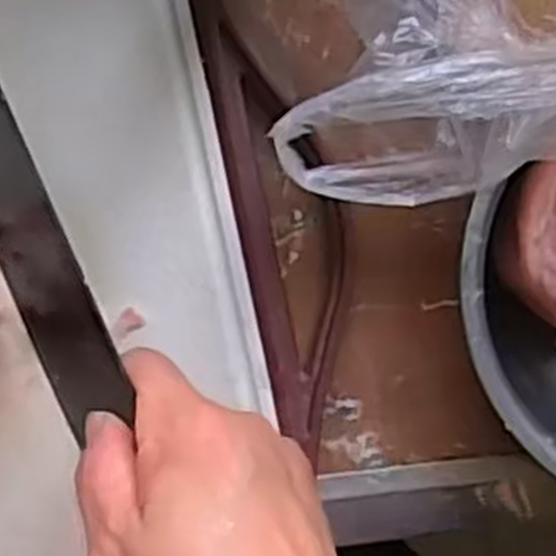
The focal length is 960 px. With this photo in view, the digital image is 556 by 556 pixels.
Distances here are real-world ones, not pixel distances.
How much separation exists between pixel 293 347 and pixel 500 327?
8.9 centimetres

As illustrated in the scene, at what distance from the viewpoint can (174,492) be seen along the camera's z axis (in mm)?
291

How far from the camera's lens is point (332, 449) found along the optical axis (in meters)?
0.410

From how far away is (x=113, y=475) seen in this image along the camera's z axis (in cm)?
30.7

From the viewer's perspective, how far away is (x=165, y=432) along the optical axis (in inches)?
11.86

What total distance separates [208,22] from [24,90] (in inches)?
2.98

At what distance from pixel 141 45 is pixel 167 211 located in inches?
2.63

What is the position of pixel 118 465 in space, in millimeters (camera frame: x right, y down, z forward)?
(-49, 58, 309)

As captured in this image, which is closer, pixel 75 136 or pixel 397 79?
pixel 397 79

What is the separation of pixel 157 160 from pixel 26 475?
0.134m

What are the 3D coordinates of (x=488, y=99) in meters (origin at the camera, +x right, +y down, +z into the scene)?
(0.068, -0.058, 0.304)

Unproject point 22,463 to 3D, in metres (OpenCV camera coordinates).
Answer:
(-0.099, 0.072, 0.395)

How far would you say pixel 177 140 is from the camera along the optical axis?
0.388 meters

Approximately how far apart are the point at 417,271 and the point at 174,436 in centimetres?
15.0

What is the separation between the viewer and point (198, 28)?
1.253ft

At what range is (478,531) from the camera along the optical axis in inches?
47.96

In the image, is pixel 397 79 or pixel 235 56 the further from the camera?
pixel 235 56

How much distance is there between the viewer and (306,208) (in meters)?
0.404

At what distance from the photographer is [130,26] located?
383mm

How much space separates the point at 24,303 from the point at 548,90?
21.1 centimetres
